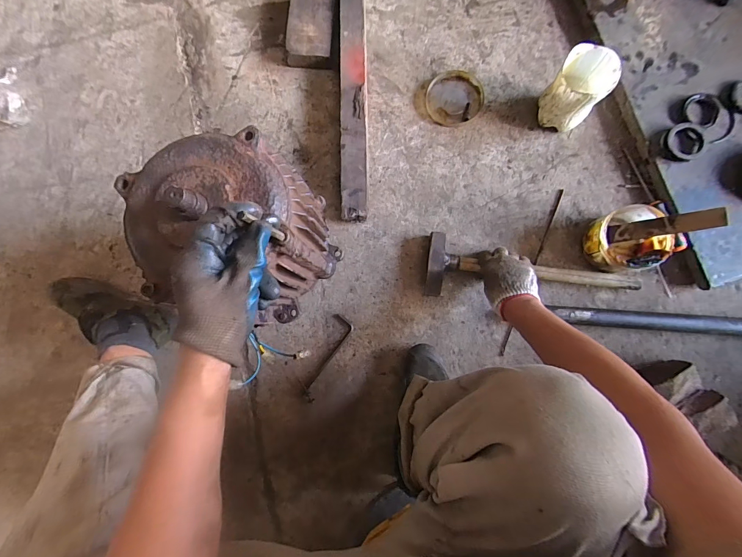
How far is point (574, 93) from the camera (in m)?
0.594
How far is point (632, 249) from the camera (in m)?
0.578
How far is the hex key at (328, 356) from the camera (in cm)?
67.2
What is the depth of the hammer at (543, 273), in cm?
64.2
